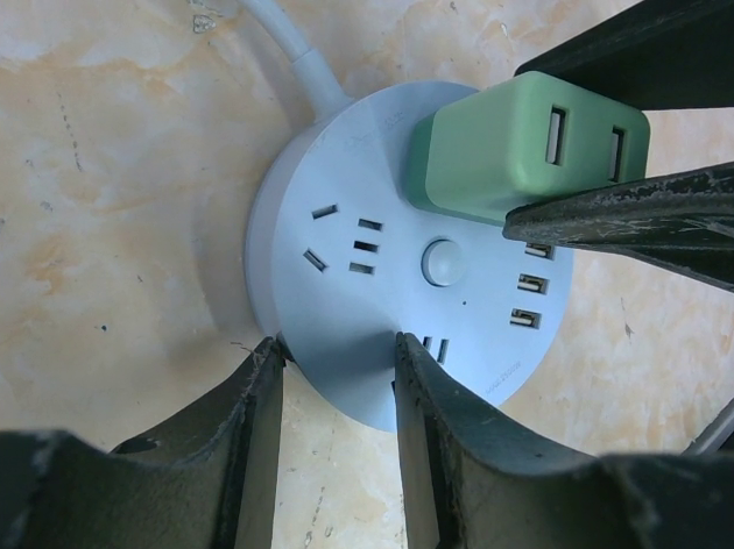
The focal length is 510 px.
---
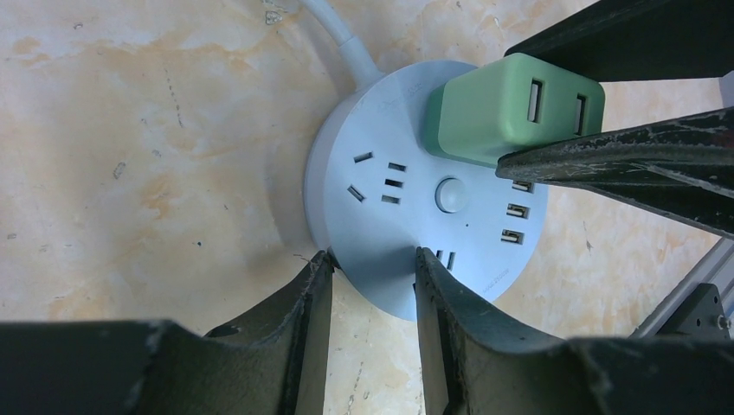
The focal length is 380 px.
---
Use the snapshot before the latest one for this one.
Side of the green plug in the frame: right.
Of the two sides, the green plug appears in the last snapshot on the right.
